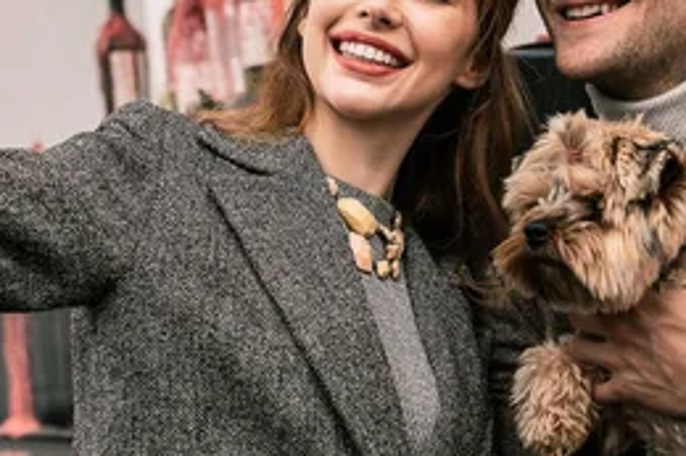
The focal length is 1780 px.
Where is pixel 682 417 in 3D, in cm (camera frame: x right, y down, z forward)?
(41, 23, 215)

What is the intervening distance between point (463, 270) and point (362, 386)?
0.41 metres

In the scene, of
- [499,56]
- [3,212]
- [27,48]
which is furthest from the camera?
[27,48]

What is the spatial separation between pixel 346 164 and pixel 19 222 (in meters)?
0.58

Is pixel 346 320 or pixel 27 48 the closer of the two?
pixel 346 320

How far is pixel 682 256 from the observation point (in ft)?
7.01

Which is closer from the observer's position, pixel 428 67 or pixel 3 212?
pixel 3 212

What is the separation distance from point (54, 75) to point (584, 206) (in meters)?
4.51

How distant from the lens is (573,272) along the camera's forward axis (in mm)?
2064

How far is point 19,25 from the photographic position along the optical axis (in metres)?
6.33

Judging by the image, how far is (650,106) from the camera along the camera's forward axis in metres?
2.26

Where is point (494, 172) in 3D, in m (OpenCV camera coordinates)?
(0.20, -0.07, 2.38)

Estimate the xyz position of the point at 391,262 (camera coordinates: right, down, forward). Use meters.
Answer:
(0.06, 0.04, 2.12)

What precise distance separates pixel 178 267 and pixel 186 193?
0.31ft

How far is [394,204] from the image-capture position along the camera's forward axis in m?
2.31

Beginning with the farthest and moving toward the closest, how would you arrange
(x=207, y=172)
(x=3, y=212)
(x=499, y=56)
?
(x=499, y=56) > (x=207, y=172) > (x=3, y=212)

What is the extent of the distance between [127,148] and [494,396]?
649 millimetres

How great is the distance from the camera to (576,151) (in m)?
2.16

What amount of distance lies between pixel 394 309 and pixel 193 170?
30 cm

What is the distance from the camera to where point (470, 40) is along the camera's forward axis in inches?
88.6

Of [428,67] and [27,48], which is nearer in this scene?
[428,67]

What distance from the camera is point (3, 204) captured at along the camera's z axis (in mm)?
1678

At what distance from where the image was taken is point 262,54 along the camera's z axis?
379 centimetres
